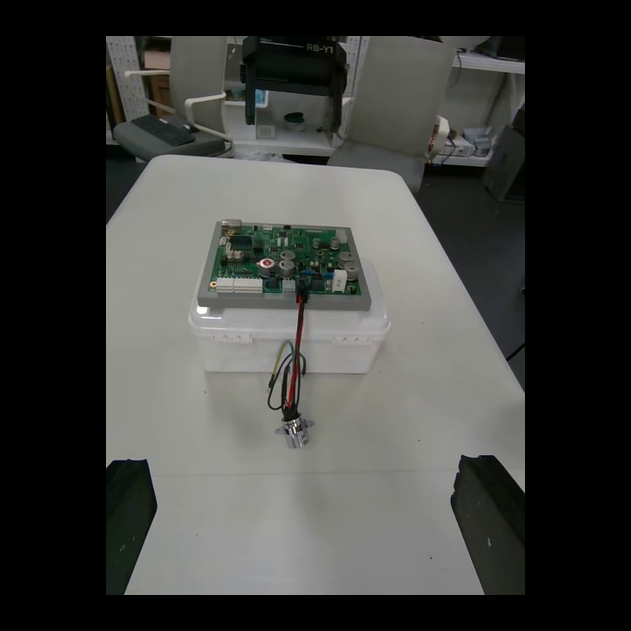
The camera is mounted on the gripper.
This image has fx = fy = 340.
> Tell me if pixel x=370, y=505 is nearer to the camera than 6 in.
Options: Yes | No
No
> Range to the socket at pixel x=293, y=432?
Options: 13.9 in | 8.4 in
13.9 in
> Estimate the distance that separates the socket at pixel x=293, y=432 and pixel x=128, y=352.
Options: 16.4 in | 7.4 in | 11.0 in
11.0 in
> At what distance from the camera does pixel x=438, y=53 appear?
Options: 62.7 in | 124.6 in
62.7 in
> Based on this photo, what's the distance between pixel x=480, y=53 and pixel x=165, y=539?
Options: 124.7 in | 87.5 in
124.7 in
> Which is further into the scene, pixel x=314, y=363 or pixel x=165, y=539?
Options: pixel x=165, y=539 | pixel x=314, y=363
pixel x=314, y=363
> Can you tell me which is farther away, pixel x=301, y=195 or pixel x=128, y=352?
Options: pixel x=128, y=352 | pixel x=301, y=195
pixel x=301, y=195
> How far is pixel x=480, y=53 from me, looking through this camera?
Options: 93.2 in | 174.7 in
93.2 in
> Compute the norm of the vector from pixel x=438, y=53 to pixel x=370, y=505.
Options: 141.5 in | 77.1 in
77.1 in
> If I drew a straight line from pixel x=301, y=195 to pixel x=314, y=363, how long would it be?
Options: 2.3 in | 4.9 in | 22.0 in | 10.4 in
22.0 in
